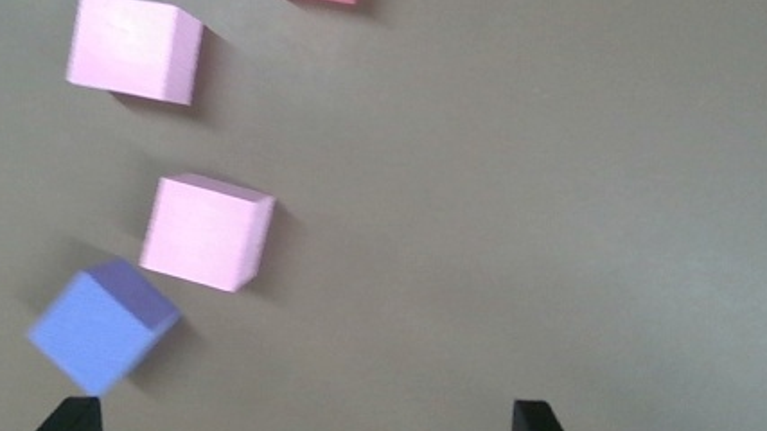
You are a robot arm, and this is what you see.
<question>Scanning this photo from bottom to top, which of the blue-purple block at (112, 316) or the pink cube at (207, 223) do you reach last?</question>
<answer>the pink cube</answer>
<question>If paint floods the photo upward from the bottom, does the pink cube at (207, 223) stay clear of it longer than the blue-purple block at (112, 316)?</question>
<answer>yes</answer>
